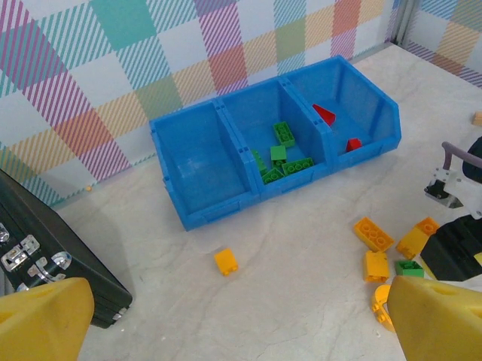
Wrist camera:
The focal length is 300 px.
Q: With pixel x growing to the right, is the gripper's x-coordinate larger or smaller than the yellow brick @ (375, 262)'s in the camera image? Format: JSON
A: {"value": "smaller"}
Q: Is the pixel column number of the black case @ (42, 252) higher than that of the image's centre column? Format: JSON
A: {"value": "no"}
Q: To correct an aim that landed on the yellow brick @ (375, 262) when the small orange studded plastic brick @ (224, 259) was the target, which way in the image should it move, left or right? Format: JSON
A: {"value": "left"}
